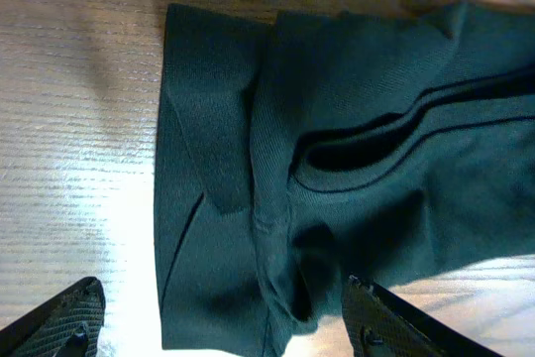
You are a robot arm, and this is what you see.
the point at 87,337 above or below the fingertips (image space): Below.
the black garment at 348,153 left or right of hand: Right.
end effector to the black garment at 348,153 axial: 8 cm.
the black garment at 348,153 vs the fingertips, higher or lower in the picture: Higher.
